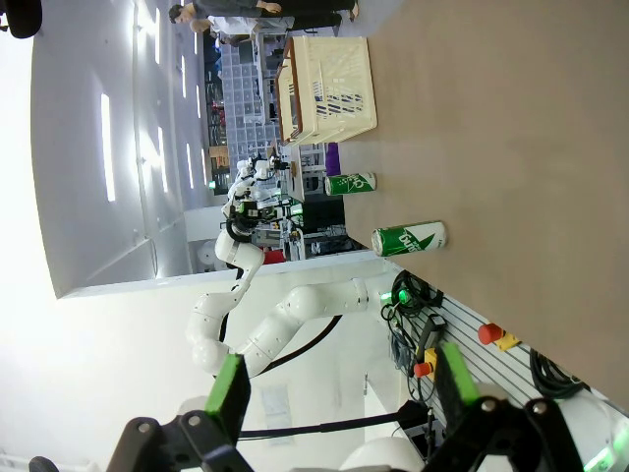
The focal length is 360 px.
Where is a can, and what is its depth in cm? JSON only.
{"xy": [423, 236], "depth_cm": 61.8}
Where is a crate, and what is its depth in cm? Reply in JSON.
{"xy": [326, 102], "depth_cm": 83.5}
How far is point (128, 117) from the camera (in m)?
3.441
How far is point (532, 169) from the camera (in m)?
0.392
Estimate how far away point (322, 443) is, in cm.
218.7
